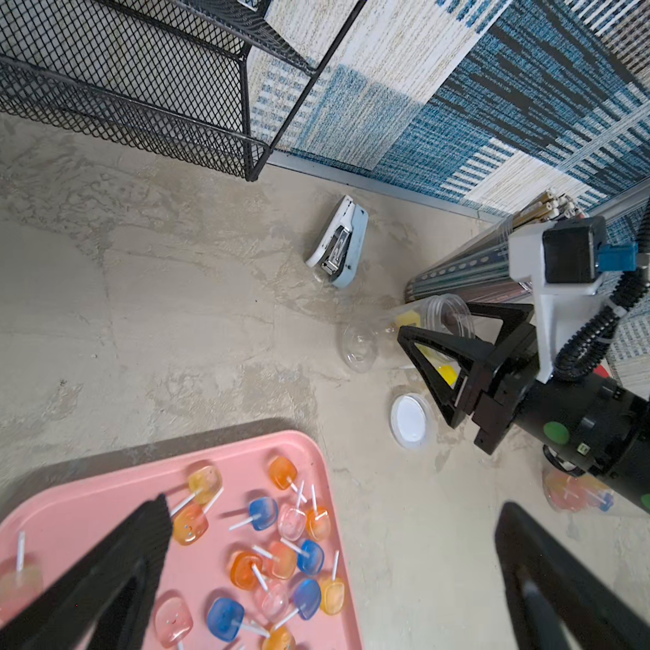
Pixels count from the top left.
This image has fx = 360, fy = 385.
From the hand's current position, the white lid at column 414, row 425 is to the right.
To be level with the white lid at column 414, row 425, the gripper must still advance 23.2 cm.
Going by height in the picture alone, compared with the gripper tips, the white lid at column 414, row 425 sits higher.
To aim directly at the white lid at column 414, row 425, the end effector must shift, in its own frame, down.
